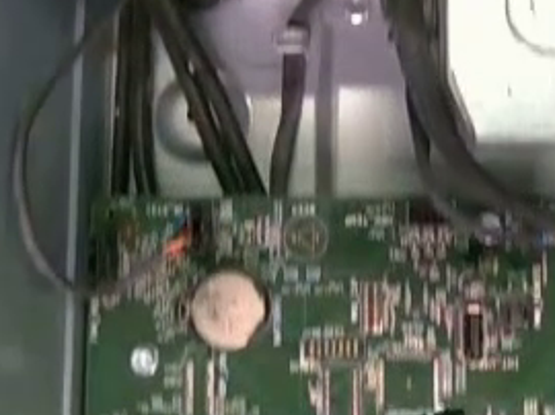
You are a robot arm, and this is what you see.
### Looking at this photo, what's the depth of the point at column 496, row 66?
around 5.6 inches

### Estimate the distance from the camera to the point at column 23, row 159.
around 7.7 inches

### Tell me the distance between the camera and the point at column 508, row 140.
around 5.6 inches

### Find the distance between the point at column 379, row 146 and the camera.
around 9.5 inches

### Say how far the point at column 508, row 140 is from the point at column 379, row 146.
around 3.9 inches

